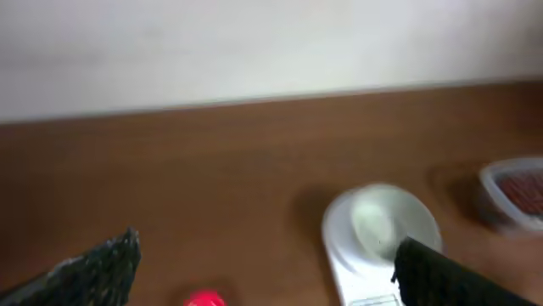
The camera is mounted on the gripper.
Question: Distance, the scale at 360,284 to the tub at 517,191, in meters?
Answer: 0.350

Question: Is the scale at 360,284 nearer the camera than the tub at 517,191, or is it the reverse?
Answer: scale

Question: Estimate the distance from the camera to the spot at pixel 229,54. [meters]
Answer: 0.543

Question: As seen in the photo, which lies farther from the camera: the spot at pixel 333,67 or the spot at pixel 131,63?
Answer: spot at pixel 333,67

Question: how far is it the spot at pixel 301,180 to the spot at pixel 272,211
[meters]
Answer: 0.089

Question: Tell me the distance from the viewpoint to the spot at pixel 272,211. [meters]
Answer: 0.485

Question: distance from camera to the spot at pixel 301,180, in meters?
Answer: 0.534

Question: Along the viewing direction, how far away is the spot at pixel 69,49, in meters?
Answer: 0.479

